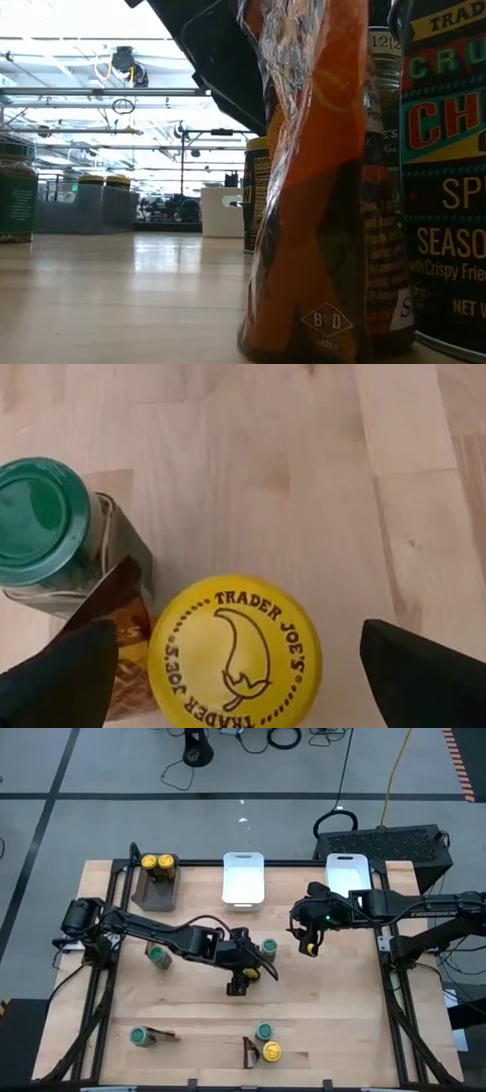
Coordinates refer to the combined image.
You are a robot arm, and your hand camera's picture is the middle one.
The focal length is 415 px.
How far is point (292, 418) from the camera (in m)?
0.25
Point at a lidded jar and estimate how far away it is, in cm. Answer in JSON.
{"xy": [233, 662], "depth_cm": 11.1}
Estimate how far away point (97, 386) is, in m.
0.27
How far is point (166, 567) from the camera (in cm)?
23.4
